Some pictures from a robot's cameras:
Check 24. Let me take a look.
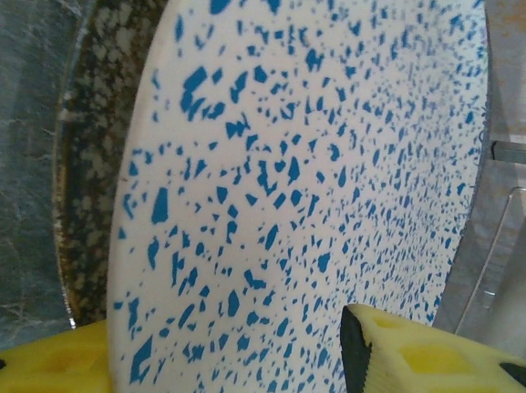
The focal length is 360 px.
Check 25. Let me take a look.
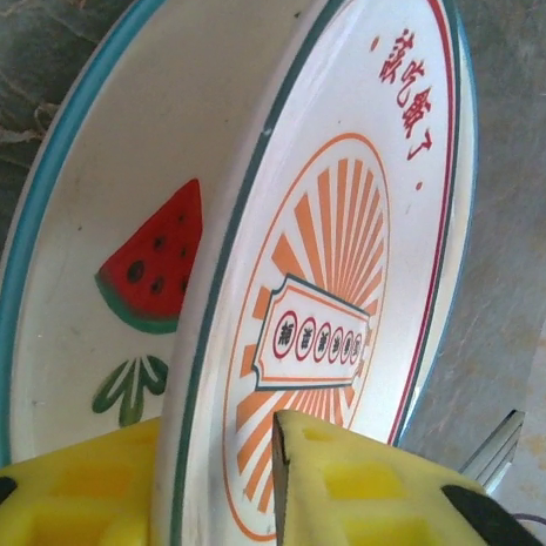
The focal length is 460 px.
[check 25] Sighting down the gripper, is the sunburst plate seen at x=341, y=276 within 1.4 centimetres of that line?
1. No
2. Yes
1.
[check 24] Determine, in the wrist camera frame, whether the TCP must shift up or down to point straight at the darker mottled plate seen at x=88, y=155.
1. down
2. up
2.
